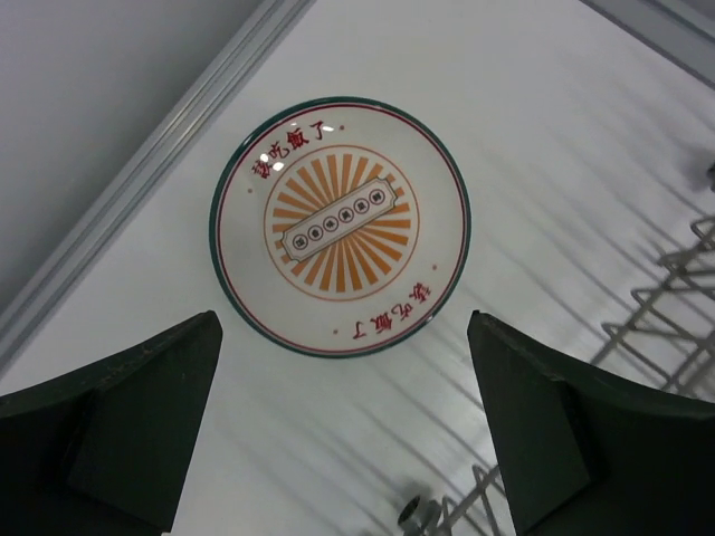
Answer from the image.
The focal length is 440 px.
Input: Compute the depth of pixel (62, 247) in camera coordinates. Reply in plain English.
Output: Depth: 41.9 cm.
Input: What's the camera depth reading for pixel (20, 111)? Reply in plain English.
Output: It's roughly 35.3 cm from the lens.
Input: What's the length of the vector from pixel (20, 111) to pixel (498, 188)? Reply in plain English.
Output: Looks like 39.0 cm.
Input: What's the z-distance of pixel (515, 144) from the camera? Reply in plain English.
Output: Looks like 34.0 cm.
